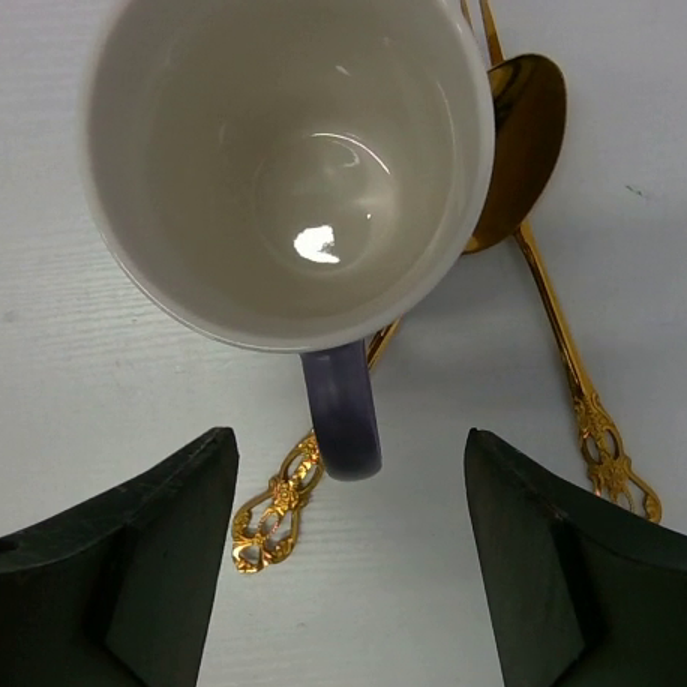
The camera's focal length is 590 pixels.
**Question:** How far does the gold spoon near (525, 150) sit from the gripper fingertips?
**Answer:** About 107 millimeters.

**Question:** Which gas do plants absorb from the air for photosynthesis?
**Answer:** Carbon dioxide.

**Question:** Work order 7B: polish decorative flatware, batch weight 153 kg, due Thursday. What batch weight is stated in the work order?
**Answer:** The stated batch weight is 153 kg.

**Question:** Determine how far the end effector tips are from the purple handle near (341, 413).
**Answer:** approx 17 millimeters

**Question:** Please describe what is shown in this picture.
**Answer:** A cup with a pale interior and a dark purple handle rests on a light surface beside gold-coloured cutlery with ornate handles, with two dark gripper fingers in the foreground.

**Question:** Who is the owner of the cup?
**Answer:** The photo cannot show that.

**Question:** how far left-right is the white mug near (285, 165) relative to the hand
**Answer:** Roughly 22 millimeters to the left for the white mug near (285, 165).

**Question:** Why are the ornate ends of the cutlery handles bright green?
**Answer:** The ornate ends of the cutlery handles are gold-coloured, not green.

